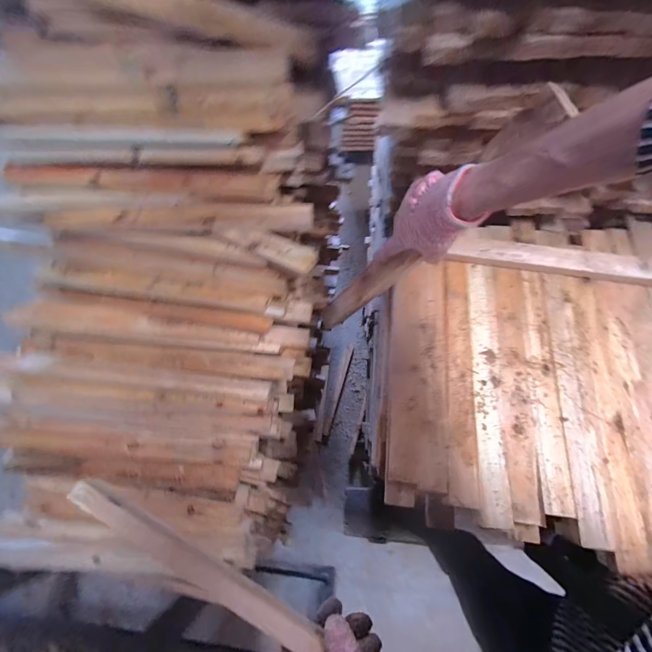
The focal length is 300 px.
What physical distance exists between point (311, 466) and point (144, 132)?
146.1 centimetres

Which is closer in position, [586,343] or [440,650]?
[586,343]

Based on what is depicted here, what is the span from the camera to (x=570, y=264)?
0.51 m

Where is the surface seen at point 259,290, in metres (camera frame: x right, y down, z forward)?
(-0.128, -0.068, 0.584)

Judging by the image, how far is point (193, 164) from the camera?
1.641 feet

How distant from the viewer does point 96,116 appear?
18.75 inches

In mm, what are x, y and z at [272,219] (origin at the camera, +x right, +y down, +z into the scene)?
(-95, -188, 533)

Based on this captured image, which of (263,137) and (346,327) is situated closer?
(263,137)

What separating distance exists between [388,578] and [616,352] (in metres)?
1.49

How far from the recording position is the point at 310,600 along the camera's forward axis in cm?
131.0

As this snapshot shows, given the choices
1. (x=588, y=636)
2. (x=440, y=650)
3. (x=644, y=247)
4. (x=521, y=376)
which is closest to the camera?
(x=588, y=636)

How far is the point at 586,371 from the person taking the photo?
0.47 meters

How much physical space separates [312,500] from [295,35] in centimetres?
155.6

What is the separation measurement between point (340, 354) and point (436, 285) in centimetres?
119.5

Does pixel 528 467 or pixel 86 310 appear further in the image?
pixel 86 310

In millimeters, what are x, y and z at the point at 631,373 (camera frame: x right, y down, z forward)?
(473, 74, 469)

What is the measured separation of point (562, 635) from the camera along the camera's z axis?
377mm

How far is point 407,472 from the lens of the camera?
1.454ft

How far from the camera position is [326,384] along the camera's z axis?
5.506 feet

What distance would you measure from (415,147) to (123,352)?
2.219 ft

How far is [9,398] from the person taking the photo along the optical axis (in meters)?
0.59

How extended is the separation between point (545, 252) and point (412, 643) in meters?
1.71

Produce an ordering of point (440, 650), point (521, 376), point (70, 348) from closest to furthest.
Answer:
point (521, 376)
point (70, 348)
point (440, 650)
